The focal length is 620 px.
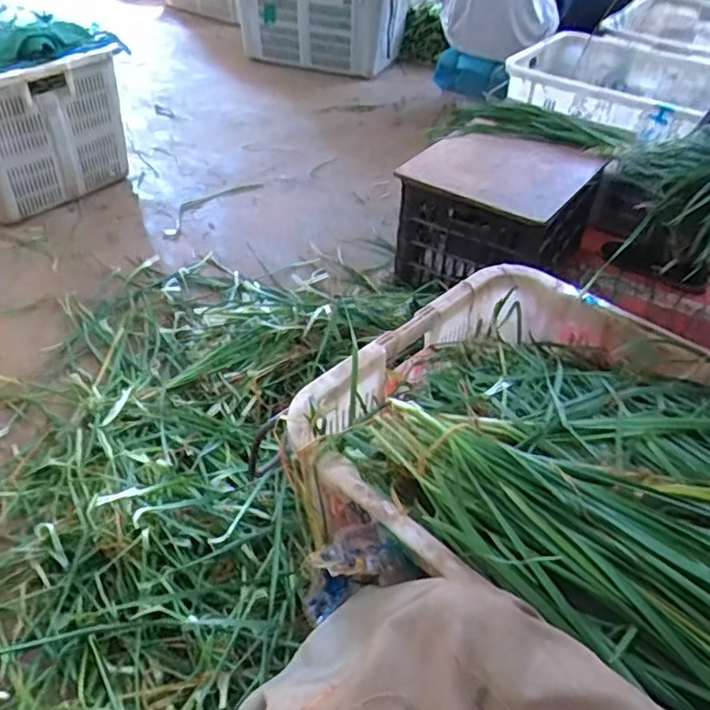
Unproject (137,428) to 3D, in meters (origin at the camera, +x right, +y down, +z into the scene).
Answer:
(-0.366, 0.124, 1.041)

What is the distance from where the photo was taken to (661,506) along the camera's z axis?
1.831 ft

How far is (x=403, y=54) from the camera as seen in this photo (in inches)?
104.82

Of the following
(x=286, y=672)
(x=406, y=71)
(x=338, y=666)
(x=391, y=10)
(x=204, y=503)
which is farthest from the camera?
(x=406, y=71)

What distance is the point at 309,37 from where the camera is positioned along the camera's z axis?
7.992ft

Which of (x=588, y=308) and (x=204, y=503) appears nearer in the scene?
(x=588, y=308)

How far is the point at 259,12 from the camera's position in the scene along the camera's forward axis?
245.2 cm

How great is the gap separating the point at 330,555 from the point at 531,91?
134.8cm

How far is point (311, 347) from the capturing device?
115.4cm

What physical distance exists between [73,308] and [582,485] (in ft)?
3.772

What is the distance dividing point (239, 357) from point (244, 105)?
140.9cm

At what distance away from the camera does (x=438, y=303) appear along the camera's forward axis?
823mm

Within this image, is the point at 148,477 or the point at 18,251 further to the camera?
the point at 18,251

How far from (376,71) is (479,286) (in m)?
1.892

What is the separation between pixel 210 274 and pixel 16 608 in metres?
0.817

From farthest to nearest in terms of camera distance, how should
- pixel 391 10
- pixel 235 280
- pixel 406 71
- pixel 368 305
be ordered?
1. pixel 406 71
2. pixel 391 10
3. pixel 235 280
4. pixel 368 305

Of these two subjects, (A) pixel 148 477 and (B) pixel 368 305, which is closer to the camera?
(A) pixel 148 477

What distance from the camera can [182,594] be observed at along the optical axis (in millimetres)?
852

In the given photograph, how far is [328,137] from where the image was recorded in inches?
82.37

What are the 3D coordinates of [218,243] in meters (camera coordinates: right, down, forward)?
(-0.345, -0.282, 1.571)

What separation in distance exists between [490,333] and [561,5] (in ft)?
5.072

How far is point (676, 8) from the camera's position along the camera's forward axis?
7.531 ft

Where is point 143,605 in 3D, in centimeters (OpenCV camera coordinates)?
(-28.3, 33.6, 83.0)
